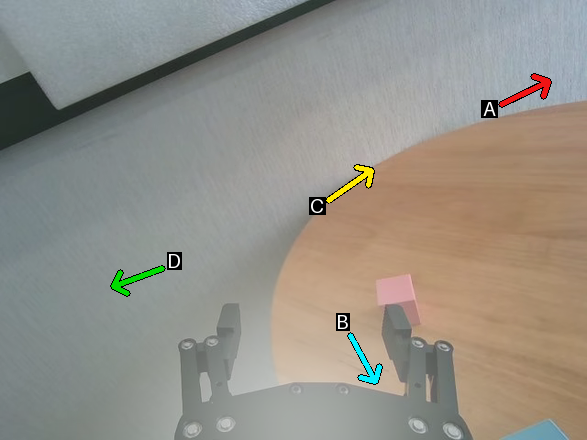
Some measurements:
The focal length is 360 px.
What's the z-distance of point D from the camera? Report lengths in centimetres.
Around 50.3 cm
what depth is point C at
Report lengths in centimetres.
Around 56.2 cm
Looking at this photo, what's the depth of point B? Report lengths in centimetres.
Around 27.4 cm
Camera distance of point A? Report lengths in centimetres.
Around 62.6 cm
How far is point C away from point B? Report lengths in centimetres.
Around 35.8 cm
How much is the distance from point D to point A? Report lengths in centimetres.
Around 79.0 cm
